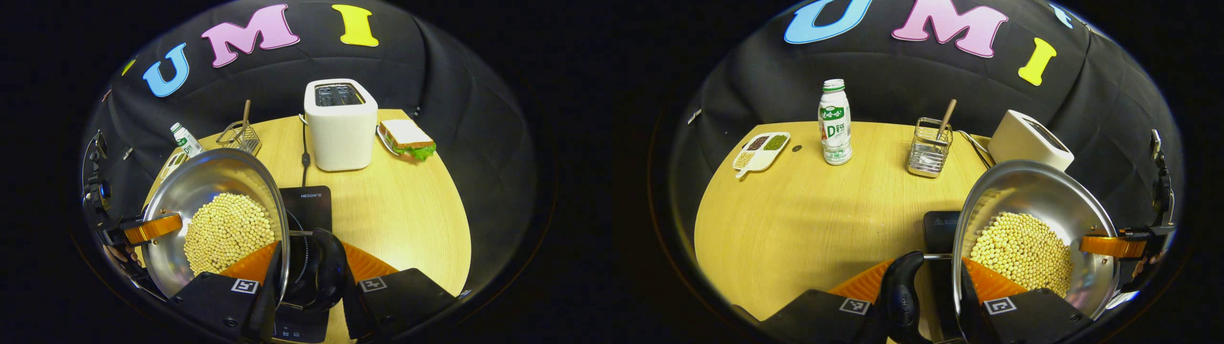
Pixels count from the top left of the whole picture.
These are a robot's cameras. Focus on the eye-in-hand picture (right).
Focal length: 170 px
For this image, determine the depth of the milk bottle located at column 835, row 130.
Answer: 29.6 centimeters
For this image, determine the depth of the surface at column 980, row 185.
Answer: 14.9 centimeters
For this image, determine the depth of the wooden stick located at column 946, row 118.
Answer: 36.6 centimeters
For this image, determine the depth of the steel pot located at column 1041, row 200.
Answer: 20.6 centimeters
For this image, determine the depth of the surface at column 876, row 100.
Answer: 53.7 centimeters
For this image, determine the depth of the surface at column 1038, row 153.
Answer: 30.1 centimeters
